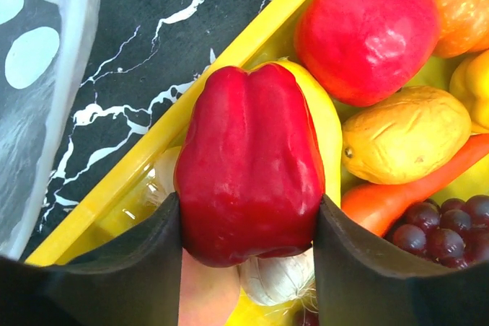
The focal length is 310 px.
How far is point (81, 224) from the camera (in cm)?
16.5
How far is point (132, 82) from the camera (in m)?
0.214
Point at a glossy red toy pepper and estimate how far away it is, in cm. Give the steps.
Pixel: (249, 184)
Endpoints: (234, 67), (259, 257)
Apparent size = √((259 − 234)² + (257 − 67)²) = 192 px
Physical size ≈ 8.2 cm
Depth = focal length × physical size ÷ apparent size = 310 × 8.2 ÷ 192 = 13.2 cm
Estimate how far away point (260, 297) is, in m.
0.179
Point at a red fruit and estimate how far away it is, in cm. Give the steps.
Pixel: (368, 24)
Endpoints: (295, 44), (435, 44)
Apparent size = 435 − 295 = 140 px
Physical size ≈ 7.5 cm
Depth = focal length × physical size ÷ apparent size = 310 × 7.5 ÷ 140 = 16.6 cm
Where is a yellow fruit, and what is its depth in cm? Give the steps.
Pixel: (404, 135)
Endpoints: (347, 168), (463, 105)
Apparent size = √((463 − 347)² + (168 − 105)²) = 132 px
Physical size ≈ 8.0 cm
Depth = focal length × physical size ÷ apparent size = 310 × 8.0 ÷ 132 = 18.8 cm
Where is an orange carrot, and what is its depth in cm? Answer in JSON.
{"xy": [375, 204], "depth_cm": 21.7}
